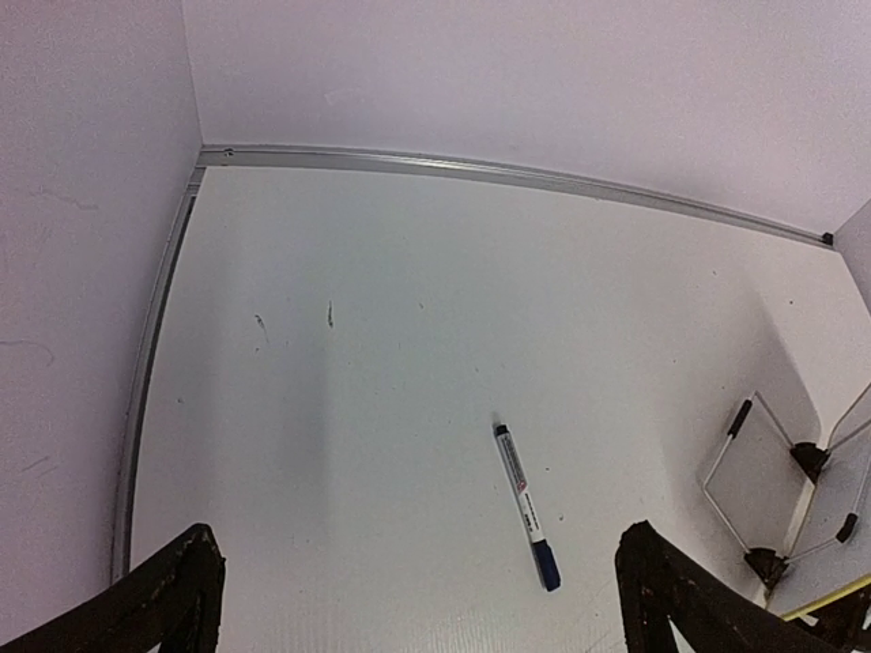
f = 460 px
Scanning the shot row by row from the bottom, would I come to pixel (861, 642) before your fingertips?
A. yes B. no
A. yes
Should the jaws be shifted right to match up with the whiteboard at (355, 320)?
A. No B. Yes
A. No
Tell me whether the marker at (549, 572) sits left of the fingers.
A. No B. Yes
A. No
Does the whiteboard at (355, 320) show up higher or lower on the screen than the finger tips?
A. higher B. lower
A. higher
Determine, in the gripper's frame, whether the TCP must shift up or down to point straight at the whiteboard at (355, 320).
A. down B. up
A. down
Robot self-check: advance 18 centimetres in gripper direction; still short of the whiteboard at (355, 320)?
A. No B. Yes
B. Yes
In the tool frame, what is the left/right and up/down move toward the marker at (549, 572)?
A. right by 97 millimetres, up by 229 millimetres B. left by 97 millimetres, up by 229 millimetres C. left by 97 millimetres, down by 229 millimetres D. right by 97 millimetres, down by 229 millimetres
D. right by 97 millimetres, down by 229 millimetres
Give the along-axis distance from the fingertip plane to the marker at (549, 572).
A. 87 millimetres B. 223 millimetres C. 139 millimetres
C. 139 millimetres
